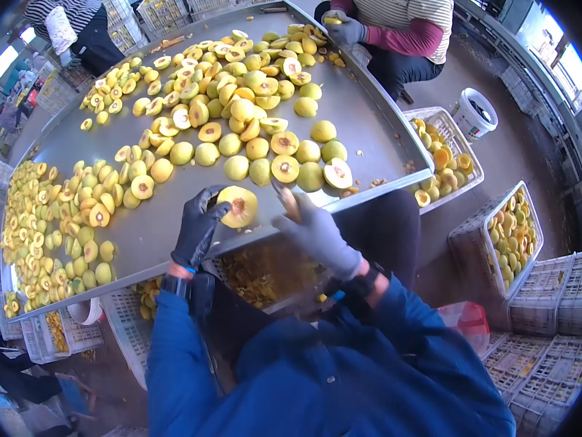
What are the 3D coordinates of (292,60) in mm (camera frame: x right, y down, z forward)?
(11, -480, 560)

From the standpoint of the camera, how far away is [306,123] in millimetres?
588

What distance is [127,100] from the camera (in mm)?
632

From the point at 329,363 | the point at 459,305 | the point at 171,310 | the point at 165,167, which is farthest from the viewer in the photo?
the point at 459,305

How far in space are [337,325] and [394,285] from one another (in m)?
0.162

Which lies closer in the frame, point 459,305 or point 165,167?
point 165,167

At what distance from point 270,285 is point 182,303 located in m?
0.377

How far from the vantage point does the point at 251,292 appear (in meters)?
0.678

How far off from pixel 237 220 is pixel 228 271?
346mm

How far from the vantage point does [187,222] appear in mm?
355

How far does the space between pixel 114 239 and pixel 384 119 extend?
85.4 centimetres

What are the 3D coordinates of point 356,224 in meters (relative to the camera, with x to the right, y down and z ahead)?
(0.136, 0.011, 0.453)

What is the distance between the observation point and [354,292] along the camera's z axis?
0.333m

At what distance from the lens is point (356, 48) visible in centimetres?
86.5

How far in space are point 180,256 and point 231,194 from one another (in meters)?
0.145

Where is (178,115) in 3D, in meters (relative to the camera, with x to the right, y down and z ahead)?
(-0.310, -0.292, 0.525)

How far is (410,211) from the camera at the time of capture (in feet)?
1.337

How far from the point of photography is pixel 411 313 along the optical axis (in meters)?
0.282

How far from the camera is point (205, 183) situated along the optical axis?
0.540m

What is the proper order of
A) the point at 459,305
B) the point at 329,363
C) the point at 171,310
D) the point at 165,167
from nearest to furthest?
the point at 329,363 → the point at 171,310 → the point at 165,167 → the point at 459,305

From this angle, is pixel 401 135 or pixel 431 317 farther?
pixel 401 135

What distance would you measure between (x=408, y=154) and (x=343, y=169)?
8.68 inches
